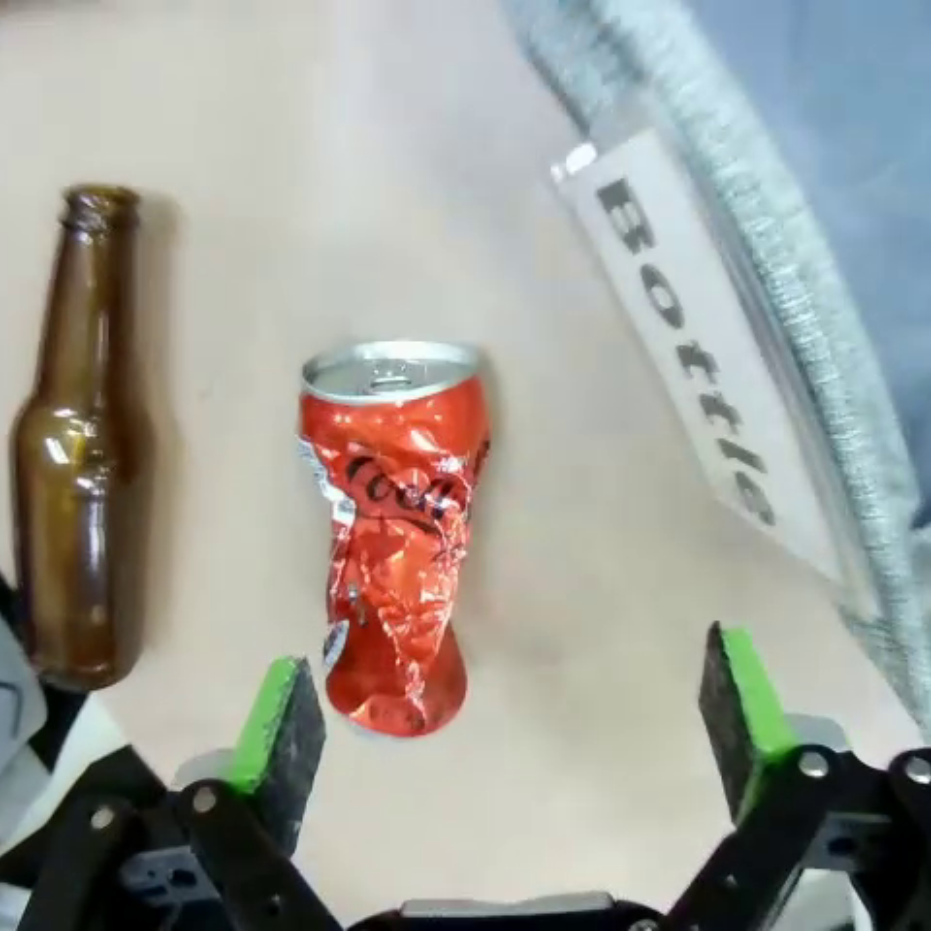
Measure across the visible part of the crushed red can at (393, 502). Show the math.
Physical size ≈ 12.3 cm
Edges: (393, 342), (393, 734)
Apparent size = 734 − 342 = 392 px
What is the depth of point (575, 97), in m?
0.14
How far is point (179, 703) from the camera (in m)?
0.31
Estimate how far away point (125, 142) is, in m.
0.22
